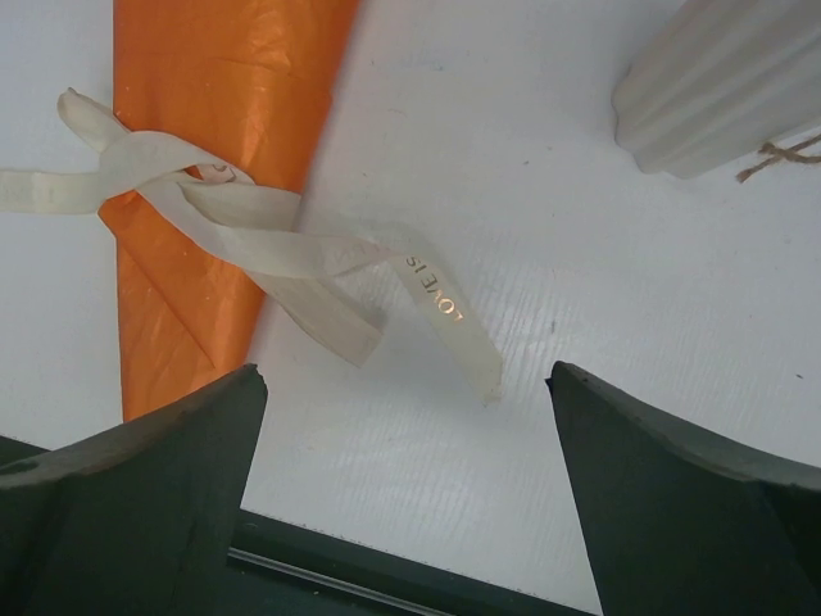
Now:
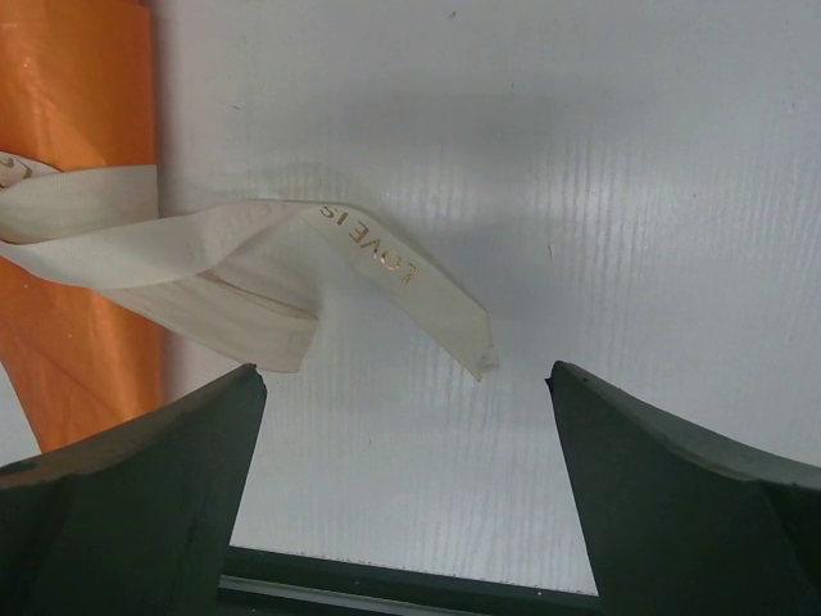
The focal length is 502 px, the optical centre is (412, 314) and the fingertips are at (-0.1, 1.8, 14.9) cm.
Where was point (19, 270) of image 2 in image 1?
[187, 241]
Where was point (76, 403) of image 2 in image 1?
[180, 353]
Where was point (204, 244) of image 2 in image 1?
[325, 260]
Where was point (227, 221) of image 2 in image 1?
[345, 248]
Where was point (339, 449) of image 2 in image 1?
[365, 439]
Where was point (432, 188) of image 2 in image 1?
[486, 264]
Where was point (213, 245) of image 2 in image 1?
[331, 262]
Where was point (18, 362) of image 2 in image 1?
[140, 311]
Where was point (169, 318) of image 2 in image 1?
[290, 304]
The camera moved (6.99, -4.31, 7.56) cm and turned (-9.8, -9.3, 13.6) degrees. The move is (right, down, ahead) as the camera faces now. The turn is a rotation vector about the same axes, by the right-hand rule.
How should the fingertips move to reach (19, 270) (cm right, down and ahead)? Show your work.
Same point in image 1: (187, 241)
Lens distortion: small
Corrected for the turn = (187, 241) rotated by (9.8, 9.3, -13.6) degrees = (253, 203)
Shift in x = 253 - 19 = 234 px
Pixels from centre = 253 - 412 = -159 px
Depth = (focal length * move right - pixels from centre * move ahead) / shift = (502 * 6.99 - (-159) * 7.56) / 234 = (3508.98 - (-1202.04)) / 234 = 4711.02 / 234 = 20.1 cm
Right of the camera: about -15.9 cm
Down from the camera: about -1.8 cm
From the fingertips = (right, down, depth) - fingertips = (-15.9, -1.8, 20.1) - (-0.1, 1.8, 14.9) = (-15.8, -3.6, 5.2) cm
Between the fingers? no
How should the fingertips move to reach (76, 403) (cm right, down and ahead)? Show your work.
Same point in image 1: (180, 353)
Lens distortion: small
Corrected for the turn = (180, 353) rotated by (9.8, 9.3, -13.6) degrees = (278, 309)
Shift in x = 278 - 76 = 202 px
Pixels from centre = 278 - 412 = -134 px
Depth = (focal length * move right - pixels from centre * move ahead) / shift = (502 * 6.99 - (-134) * 7.56) / 202 = (3508.98 - (-1013.04)) / 202 = 4522.02 / 202 = 22.4 cm
Right of the camera: about -15.2 cm
Down from the camera: about 4.0 cm
From the fingertips = (right, down, depth) - fingertips = (-15.2, 4.0, 22.4) - (-0.1, 1.8, 14.9) = (-15.1, 2.2, 7.5) cm
Between the fingers? no
